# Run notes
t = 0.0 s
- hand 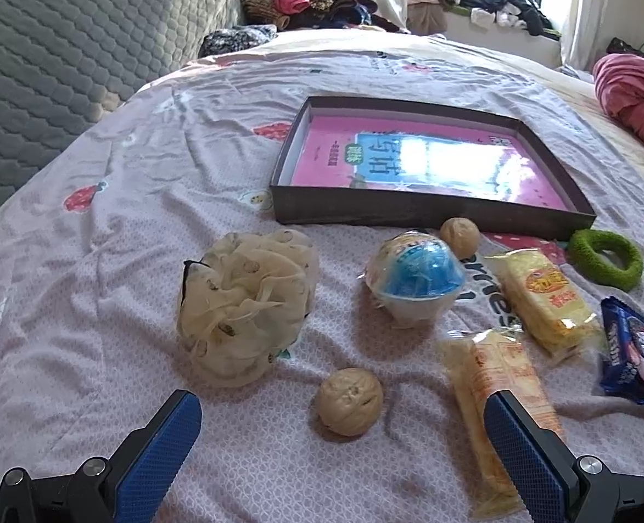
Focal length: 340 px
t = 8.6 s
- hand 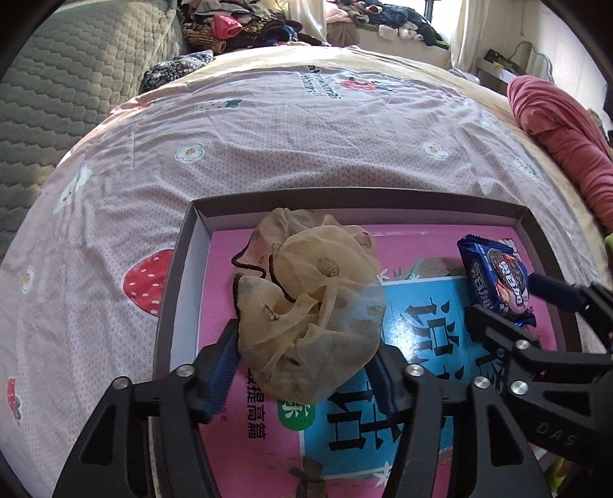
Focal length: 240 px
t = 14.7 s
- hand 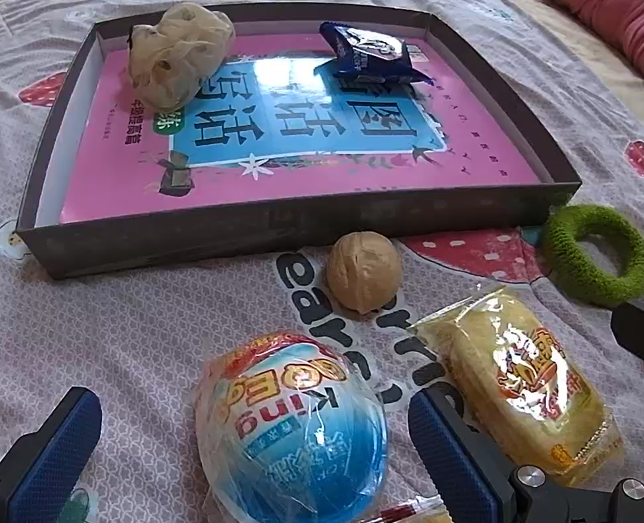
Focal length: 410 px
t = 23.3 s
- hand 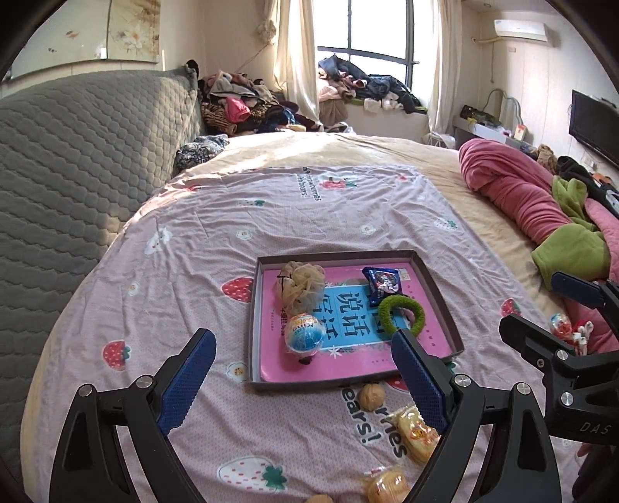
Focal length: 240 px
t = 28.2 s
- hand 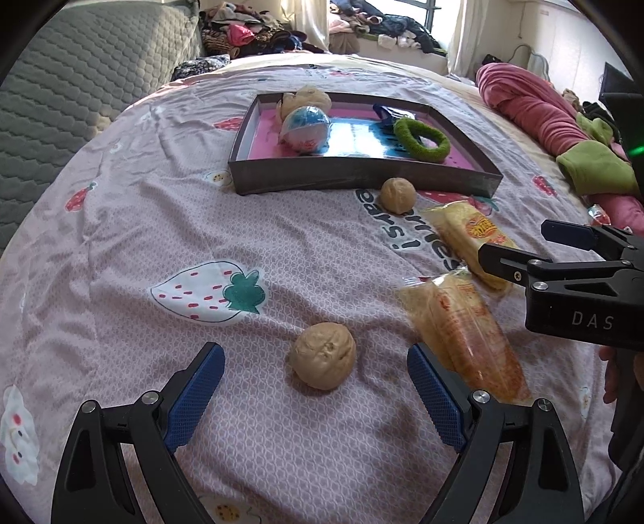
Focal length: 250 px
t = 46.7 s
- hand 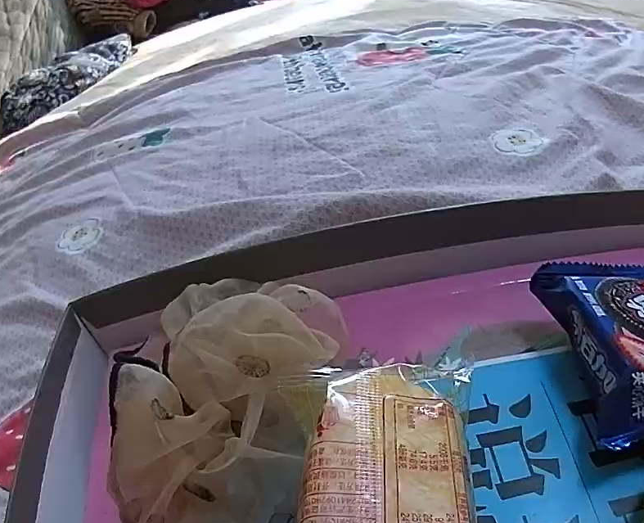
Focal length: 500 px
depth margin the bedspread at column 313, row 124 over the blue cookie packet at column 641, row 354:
22.2 cm
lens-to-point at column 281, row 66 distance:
52.3 cm
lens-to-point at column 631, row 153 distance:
26.3 cm
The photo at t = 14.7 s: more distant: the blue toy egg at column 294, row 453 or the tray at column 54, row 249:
the tray
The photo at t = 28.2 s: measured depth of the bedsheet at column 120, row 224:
17.7 cm
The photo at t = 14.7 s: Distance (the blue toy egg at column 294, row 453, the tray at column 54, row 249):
13.8 cm
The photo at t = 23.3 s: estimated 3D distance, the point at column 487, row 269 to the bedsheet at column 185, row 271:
66.1 cm
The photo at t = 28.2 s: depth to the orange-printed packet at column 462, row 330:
10.5 cm
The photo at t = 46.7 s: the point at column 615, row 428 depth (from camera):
12.5 cm
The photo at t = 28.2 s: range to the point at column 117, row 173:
23.4 cm
